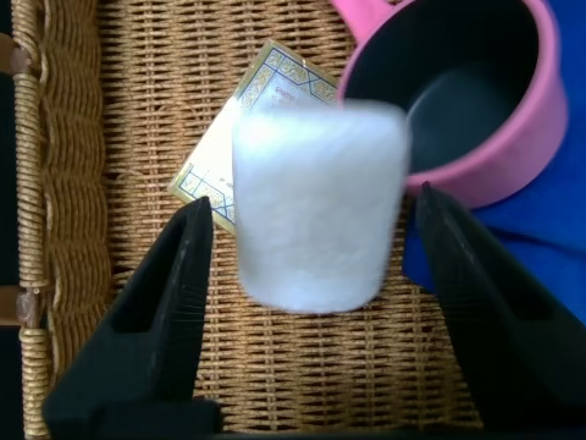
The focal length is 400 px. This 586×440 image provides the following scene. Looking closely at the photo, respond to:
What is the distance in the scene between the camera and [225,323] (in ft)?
0.708

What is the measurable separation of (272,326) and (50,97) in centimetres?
15.6

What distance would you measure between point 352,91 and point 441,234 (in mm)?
96

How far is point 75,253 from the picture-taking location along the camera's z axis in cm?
18.2

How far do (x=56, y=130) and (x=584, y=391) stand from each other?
20.2 cm

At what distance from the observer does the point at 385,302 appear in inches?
8.51

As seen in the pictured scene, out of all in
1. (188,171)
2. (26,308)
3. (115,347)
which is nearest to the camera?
(115,347)

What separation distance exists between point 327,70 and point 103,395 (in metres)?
0.195

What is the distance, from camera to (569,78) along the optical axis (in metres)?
0.172

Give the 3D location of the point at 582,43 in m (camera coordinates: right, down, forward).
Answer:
(0.125, -0.076, 0.172)

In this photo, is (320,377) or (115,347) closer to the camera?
(115,347)

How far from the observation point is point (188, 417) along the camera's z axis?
62 millimetres

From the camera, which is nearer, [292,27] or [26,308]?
[26,308]

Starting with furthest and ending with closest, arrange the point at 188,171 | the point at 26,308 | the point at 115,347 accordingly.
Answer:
the point at 188,171
the point at 26,308
the point at 115,347

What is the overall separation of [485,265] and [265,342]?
0.147m

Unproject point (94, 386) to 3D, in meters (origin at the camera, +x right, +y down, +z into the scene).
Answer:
(-0.035, 0.029, 0.067)

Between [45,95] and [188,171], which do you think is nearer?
[45,95]

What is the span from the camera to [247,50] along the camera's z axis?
0.218 metres

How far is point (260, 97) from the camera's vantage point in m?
0.200

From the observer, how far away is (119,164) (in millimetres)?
216

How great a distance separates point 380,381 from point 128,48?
0.231 metres

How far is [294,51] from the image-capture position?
21.7 cm

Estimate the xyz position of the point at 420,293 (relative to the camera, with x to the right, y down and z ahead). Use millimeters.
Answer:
(69, 40, 216)
